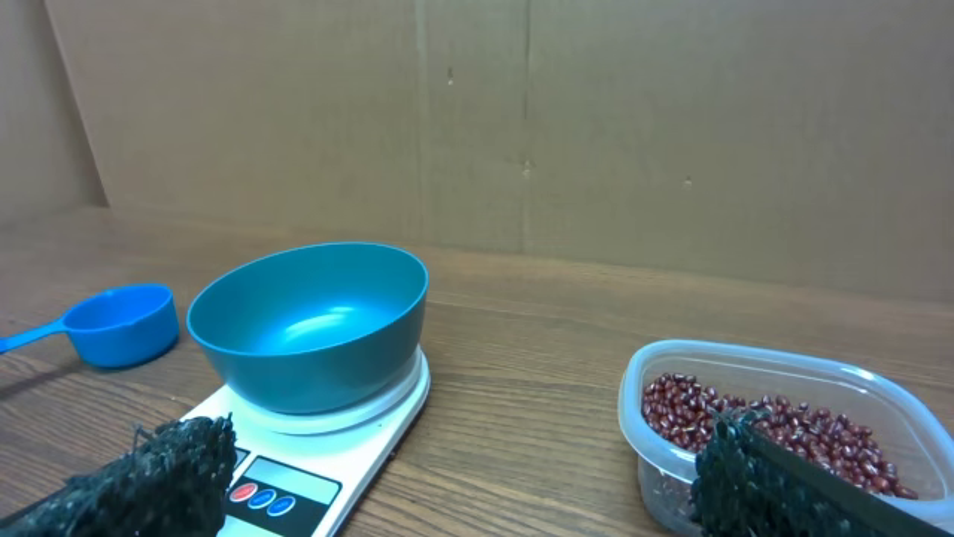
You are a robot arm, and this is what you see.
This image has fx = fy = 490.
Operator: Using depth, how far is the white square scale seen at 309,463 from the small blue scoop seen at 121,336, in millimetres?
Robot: About 244 mm
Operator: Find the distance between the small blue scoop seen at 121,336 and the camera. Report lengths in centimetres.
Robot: About 42.2 cm
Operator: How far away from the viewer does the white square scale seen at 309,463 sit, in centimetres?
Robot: About 30.7 cm
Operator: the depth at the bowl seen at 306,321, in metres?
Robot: About 0.420 m
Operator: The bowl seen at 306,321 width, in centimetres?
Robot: About 13.6 cm
